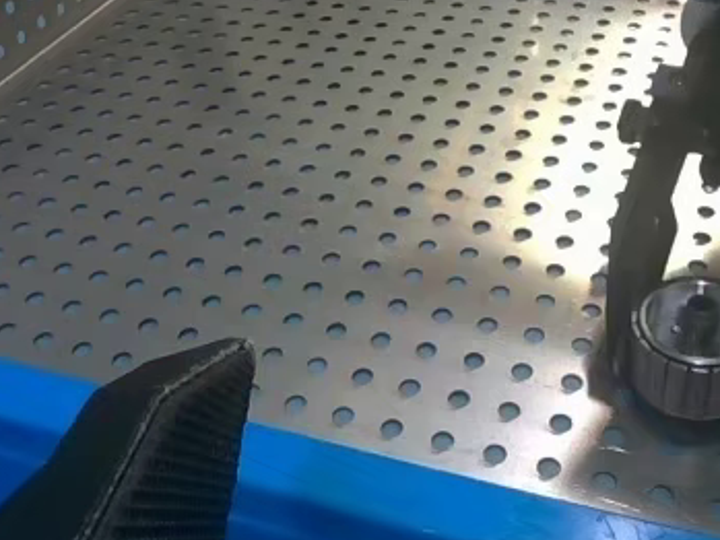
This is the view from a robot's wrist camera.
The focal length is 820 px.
Input: Range to point (x=516, y=534) (millimetres)?
Output: 137
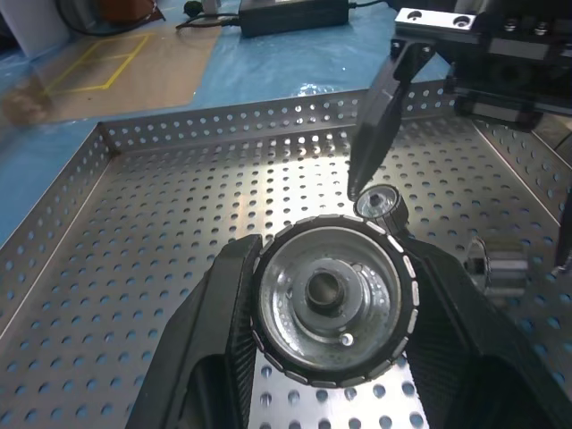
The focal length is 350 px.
Input: Range to point (x=461, y=19) (millimetres)?
Output: 137
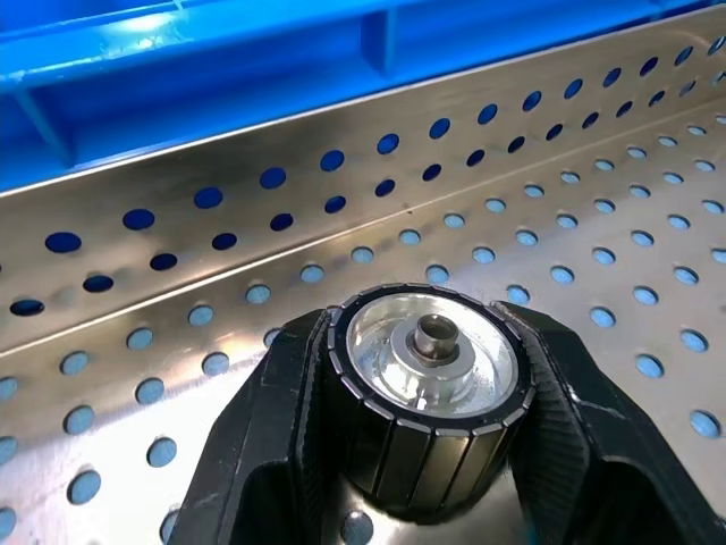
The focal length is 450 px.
Input: Range to point (x=339, y=509) (millimetres)?
Output: 86
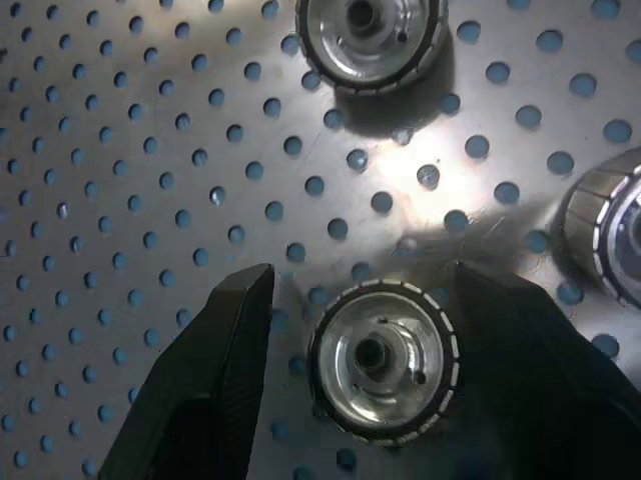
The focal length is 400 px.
Input: Range to point (x=74, y=383) (millimetres)?
Output: 143
